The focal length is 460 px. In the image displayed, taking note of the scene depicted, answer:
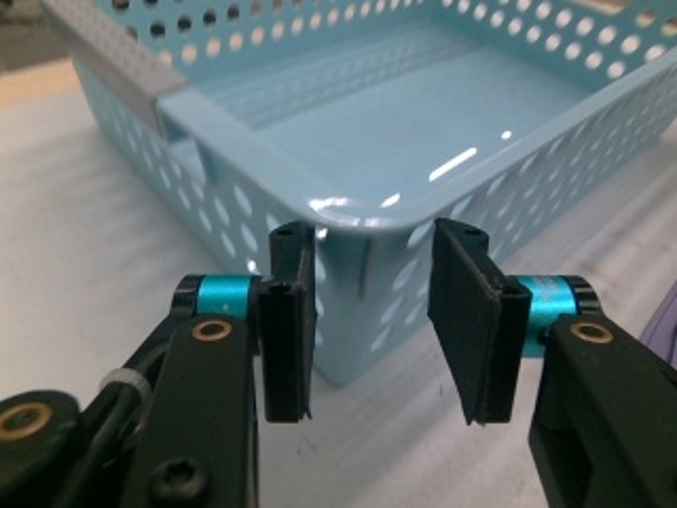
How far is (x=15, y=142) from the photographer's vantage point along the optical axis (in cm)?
22.3

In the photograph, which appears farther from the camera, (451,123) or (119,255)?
(451,123)

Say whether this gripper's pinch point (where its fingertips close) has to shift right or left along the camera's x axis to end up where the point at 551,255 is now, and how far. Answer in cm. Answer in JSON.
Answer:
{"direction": "right", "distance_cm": 8.6}

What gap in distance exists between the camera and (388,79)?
0.294 m

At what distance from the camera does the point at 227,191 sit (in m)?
0.133

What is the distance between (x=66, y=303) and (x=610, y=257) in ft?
0.739

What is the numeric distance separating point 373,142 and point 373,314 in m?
0.146

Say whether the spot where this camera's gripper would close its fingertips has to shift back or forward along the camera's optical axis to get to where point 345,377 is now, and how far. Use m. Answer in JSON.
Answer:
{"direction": "forward", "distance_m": 0.035}

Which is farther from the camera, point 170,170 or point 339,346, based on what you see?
point 170,170

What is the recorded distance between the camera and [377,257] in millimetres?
100

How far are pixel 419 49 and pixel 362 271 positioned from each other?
0.275 metres

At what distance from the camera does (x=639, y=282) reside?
0.649 ft

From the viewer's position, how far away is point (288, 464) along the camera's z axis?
133 mm

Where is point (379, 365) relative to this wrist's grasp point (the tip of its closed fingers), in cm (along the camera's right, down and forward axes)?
(0.6, 3.1, 4.5)

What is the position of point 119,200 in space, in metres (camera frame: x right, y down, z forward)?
(-0.097, -0.024, 0.202)

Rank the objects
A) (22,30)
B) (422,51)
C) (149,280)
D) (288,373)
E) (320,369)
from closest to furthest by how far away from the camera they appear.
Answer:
(288,373), (320,369), (149,280), (422,51), (22,30)

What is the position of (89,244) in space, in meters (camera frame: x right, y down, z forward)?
(-0.100, -0.004, 0.183)

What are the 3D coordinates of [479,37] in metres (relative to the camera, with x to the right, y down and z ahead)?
(0.105, -0.162, 0.342)

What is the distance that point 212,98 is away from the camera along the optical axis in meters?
0.260

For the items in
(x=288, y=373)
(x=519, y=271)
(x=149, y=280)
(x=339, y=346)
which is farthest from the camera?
(x=519, y=271)

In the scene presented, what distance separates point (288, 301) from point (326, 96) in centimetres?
22.6

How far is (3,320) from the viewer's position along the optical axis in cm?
15.6

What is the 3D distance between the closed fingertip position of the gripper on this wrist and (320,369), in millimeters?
52

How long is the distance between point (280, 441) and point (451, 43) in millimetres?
309

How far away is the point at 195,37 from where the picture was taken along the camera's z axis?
246 mm

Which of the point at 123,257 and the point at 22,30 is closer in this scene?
the point at 123,257

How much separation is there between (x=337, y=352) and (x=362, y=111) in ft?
0.572
